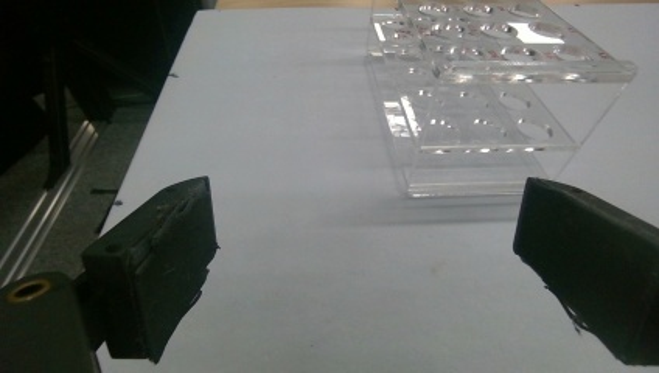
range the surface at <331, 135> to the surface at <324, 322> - 11.6 cm
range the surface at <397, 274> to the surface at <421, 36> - 10.7 cm
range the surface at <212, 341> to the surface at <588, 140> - 24.4 cm
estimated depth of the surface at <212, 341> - 12.8 cm
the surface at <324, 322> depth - 13.4 cm
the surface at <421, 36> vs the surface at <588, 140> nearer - the surface at <421, 36>
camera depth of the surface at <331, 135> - 21.2 cm
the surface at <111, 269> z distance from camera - 5.8 cm
